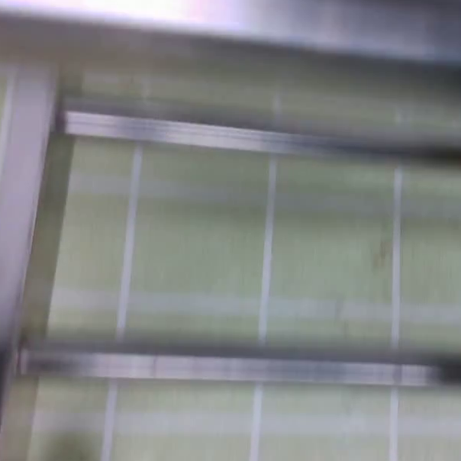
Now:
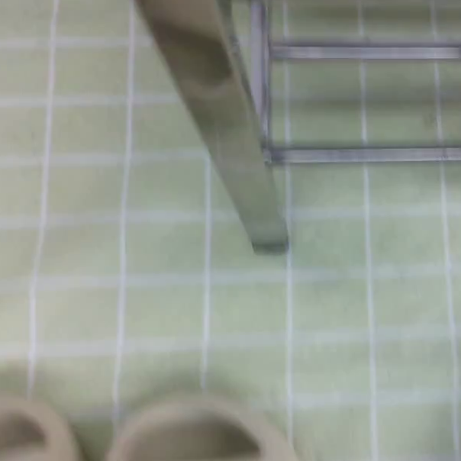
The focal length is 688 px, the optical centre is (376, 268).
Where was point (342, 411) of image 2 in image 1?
out of view
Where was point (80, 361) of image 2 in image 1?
out of view
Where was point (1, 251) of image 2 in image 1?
out of view
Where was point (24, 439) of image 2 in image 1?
out of view
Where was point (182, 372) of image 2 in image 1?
out of view
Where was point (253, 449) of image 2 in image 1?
out of view
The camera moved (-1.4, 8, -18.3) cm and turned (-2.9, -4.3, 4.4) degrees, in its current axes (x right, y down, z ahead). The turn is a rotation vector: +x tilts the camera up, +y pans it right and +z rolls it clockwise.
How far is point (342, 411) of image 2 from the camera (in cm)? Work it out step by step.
In image 1: out of view, so can't triangulate
Estimated depth: about 39.9 cm
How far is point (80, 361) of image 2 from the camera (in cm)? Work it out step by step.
In image 1: out of view, so can't triangulate
Estimated depth: about 39.5 cm
